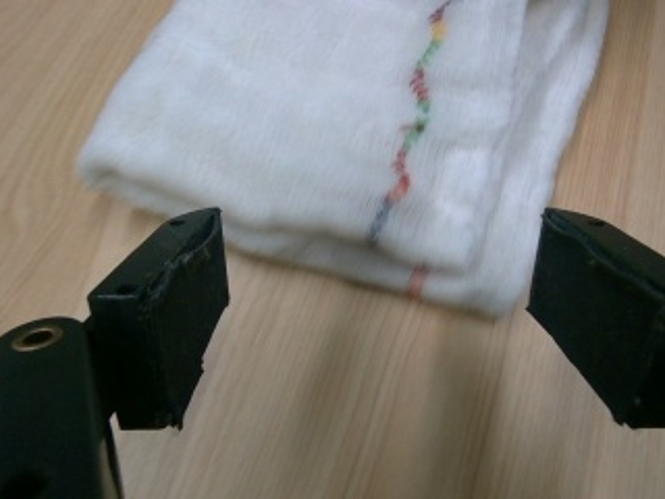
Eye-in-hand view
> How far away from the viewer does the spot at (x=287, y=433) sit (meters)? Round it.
0.12 meters
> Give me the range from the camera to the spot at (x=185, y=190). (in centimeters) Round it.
14 centimeters
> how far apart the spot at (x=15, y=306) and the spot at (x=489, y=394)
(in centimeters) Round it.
15 centimeters
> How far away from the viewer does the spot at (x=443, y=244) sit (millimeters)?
123 millimeters
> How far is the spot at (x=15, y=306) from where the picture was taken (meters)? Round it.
0.15 meters
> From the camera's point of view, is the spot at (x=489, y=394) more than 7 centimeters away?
Yes
